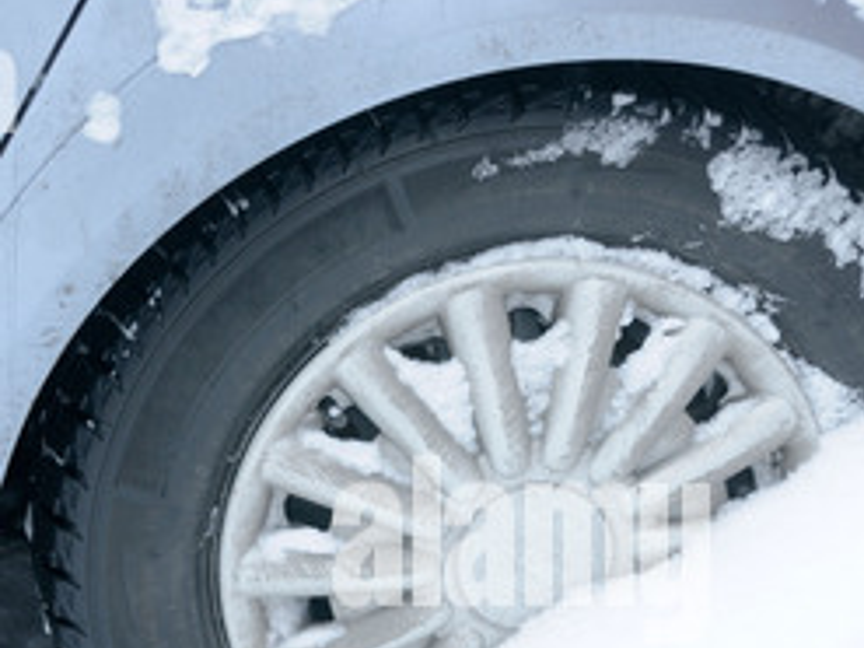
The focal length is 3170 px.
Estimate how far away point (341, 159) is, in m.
2.017
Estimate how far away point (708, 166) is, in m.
2.067
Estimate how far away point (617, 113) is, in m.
2.047
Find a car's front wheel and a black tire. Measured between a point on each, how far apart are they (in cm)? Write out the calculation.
Car's front wheel: at (435, 411), depth: about 208.8 cm
Black tire: at (274, 320), depth: about 205.5 cm
Offset in the image plane: about 11.8 cm
Depth offset = 208.8 - 205.5 = 3.3 cm
Total distance = sqrt(offset in the image plane^2 + depth offset^2) = sqrt(11.8^2 + 3.3^2) = 12.3 cm
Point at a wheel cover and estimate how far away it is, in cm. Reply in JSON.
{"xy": [480, 474], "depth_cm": 210.0}
